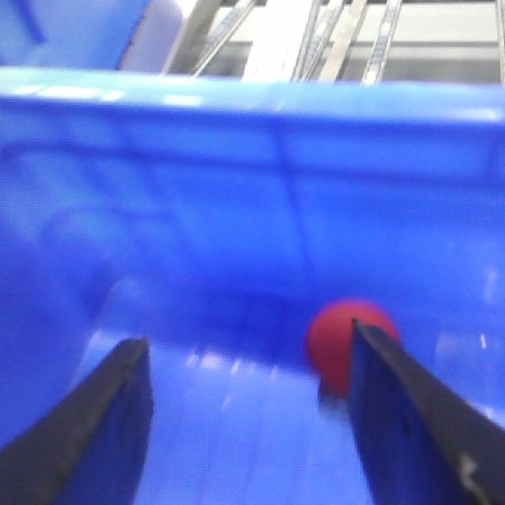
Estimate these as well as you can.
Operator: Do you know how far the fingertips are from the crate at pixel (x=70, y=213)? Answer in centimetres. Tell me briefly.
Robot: Roughly 17.7cm.
